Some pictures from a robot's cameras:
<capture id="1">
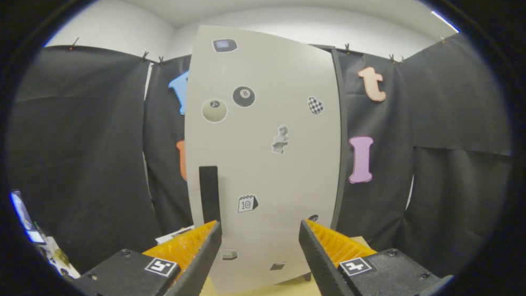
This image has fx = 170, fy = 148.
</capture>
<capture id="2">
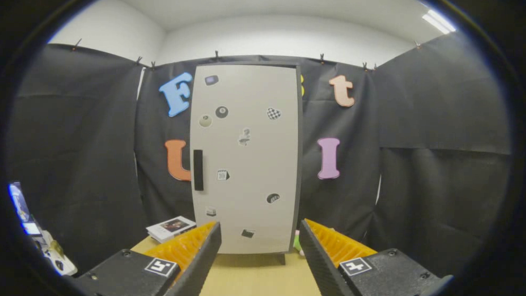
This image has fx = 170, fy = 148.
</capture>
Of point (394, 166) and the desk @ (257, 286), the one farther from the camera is point (394, 166).
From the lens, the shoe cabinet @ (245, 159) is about 0.568 metres away.
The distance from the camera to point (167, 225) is 0.742 metres.
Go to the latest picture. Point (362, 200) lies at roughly 1.107 metres from the camera.
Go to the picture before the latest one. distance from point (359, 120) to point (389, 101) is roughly 0.312 metres
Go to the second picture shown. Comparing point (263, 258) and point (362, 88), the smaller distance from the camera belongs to point (263, 258).
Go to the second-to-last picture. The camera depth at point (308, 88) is 0.362 metres.
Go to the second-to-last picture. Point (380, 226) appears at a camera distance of 0.906 metres.
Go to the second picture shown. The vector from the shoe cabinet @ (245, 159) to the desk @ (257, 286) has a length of 0.565 metres.
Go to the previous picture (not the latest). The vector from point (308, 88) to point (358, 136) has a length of 0.736 metres.
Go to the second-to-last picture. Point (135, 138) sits 0.903 metres from the camera.
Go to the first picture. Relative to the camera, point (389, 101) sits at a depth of 0.893 metres.
